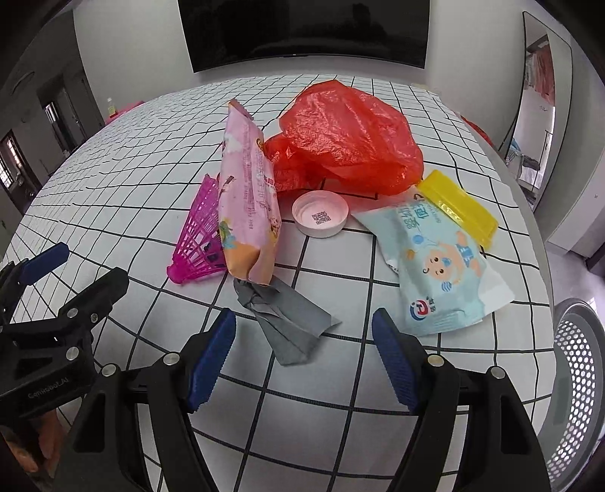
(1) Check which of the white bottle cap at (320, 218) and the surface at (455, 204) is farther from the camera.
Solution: The white bottle cap at (320, 218)
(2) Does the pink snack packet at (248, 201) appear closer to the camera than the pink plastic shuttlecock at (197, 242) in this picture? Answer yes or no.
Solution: Yes
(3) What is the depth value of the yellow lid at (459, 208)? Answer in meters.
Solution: 0.114m
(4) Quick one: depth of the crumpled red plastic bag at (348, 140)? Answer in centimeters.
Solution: 11.7cm
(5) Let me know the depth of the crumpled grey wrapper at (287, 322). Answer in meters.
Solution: 0.120m
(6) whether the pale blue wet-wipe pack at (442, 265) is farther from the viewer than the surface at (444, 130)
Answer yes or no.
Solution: No
